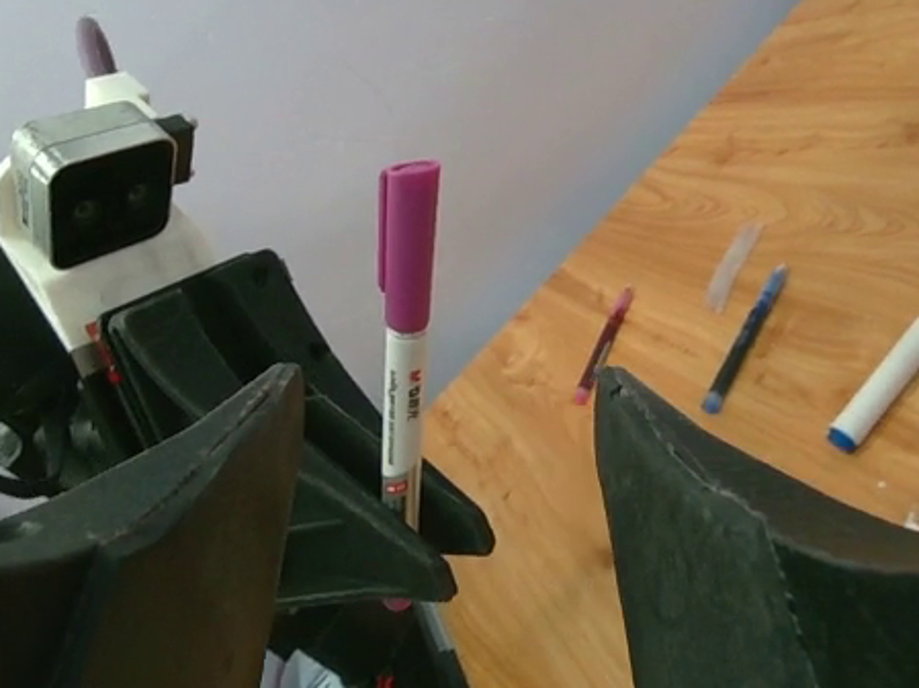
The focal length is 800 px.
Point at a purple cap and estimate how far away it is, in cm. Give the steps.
Position in the image: (408, 185)
Edges: (379, 247), (432, 247)
Span in the image = 432 - 379 = 53 px
Physical span ≈ 1.2 cm
Depth = focal length · physical span / span in the image = 800 · 1.2 / 53 = 18.1 cm
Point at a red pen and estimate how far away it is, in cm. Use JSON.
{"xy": [627, 297], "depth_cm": 65.8}
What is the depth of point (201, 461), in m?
0.097
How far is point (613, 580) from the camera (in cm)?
45.6
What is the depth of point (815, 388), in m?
0.444
